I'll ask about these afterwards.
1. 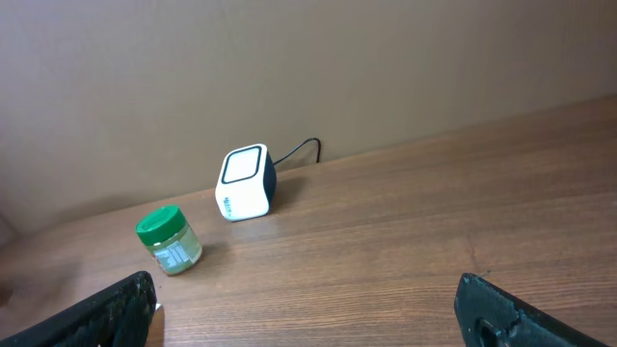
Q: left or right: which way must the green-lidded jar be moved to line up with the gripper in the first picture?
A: right
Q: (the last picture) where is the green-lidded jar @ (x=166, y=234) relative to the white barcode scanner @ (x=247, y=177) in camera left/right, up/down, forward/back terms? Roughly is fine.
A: left by 94 mm / down by 76 mm / back by 96 mm
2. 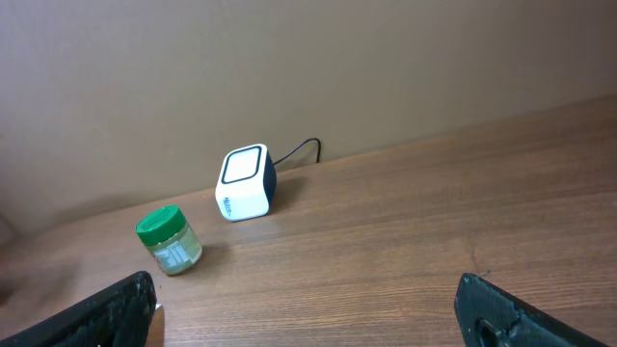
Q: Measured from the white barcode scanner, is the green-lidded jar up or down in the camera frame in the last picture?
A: down
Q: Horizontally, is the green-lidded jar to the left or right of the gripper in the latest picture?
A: left
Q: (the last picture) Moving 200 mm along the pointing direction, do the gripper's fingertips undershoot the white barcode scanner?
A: yes
